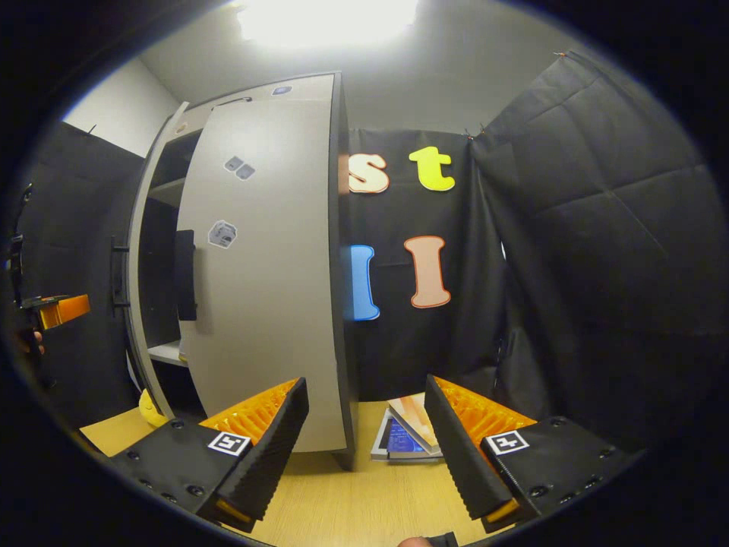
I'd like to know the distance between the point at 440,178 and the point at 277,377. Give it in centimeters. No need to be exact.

104 cm.

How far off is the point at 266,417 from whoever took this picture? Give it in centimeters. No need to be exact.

9 cm.

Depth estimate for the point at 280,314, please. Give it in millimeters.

342 mm.

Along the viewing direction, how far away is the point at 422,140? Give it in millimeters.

1013 mm.

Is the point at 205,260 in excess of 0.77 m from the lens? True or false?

False.

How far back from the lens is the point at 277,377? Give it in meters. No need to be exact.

0.33 m.

